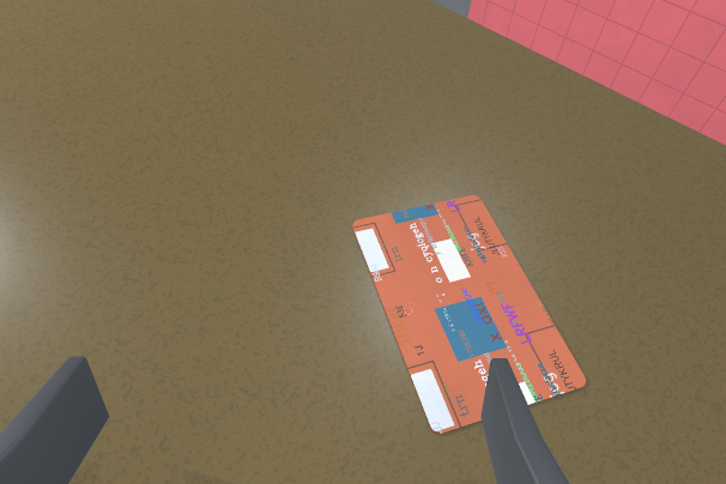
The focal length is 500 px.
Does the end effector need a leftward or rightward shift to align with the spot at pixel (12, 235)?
left
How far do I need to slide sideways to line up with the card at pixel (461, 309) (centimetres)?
right 5.1 centimetres
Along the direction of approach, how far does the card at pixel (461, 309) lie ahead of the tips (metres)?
roughly 0.046 metres
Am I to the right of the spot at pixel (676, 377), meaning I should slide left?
no
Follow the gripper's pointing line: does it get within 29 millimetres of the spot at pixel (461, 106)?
no
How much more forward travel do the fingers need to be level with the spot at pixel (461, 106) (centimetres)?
roughly 14.9 centimetres
